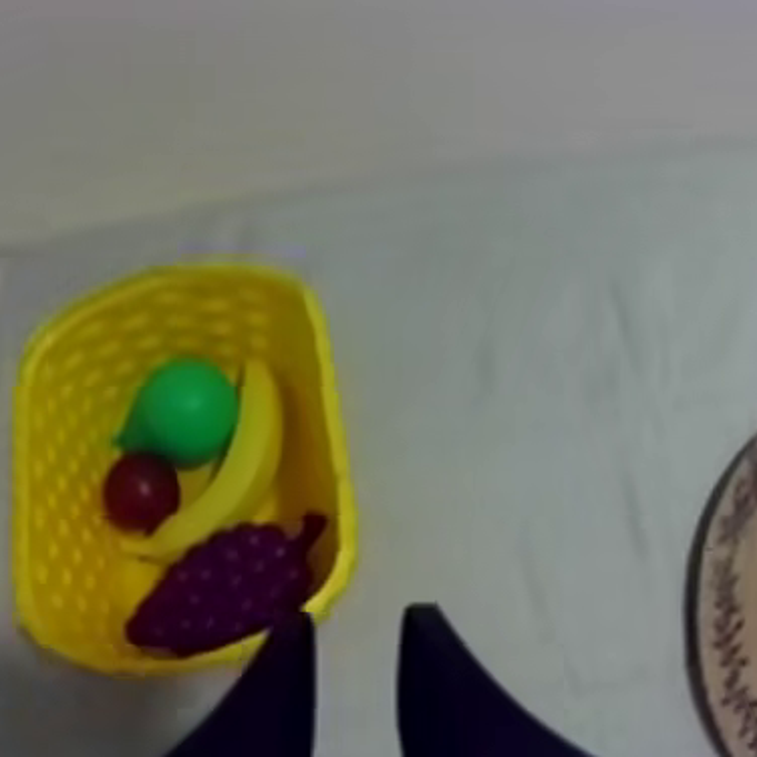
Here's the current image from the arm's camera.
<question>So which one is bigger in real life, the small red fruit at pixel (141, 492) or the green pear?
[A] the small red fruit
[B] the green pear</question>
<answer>[B]</answer>
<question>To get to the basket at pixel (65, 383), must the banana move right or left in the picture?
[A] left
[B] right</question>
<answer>[A]</answer>
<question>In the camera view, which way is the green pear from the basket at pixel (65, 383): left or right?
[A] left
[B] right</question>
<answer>[B]</answer>
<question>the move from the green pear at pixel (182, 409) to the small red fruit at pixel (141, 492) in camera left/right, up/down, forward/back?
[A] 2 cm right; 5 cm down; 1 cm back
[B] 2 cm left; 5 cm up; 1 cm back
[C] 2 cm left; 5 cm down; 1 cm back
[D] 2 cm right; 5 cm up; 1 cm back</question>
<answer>[C]</answer>
